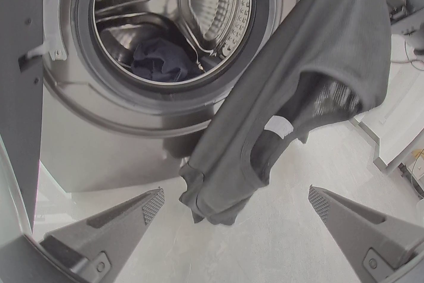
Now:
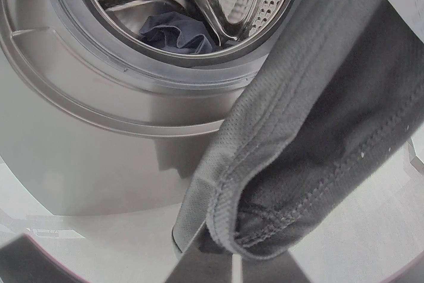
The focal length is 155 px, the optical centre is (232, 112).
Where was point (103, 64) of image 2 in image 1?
[121, 102]
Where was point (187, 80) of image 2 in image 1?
[168, 107]
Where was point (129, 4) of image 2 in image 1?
[123, 26]
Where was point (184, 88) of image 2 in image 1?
[167, 111]
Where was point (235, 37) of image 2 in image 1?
[210, 51]
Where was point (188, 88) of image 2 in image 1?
[169, 111]
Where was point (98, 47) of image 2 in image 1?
[119, 94]
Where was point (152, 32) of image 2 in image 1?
[144, 60]
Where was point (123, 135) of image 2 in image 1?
[130, 137]
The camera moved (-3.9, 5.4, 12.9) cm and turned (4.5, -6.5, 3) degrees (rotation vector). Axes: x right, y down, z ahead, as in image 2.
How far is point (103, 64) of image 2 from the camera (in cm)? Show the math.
Same point in image 1: (121, 102)
Lens distortion: too large to triangulate
Depth by eye ≈ 11.3 cm
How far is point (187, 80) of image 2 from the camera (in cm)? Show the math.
Same point in image 1: (168, 107)
Lens distortion: small
Corrected for the turn = (168, 107) rotated by (-4.5, 6.5, -3) degrees = (188, 122)
Disparity in y = 122 - 80 = 42 px
Pixels from centre = 122 - 112 = 10 px
Depth = (focal length * move down - pixels from centre * move ahead) / disparity = (155 * 5.4 - 10 * 12.9) / 42 = (837 - 129) / 42 = 708 / 42 = 16.9 cm
